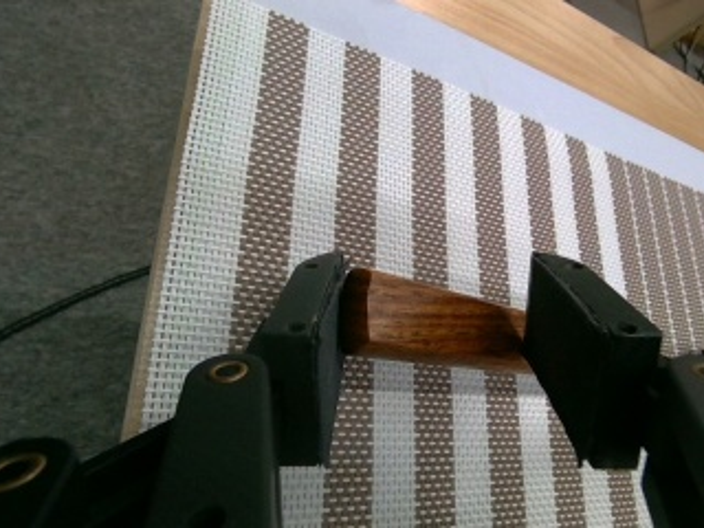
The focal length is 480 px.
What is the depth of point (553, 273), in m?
0.09
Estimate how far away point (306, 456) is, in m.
0.07
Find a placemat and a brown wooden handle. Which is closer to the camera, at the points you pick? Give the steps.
Placemat: at (348, 157), depth: about 12.9 cm
Brown wooden handle: at (410, 322), depth: about 9.2 cm
Depths: 9.2 < 12.9
Closer: brown wooden handle
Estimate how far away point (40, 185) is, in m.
0.68
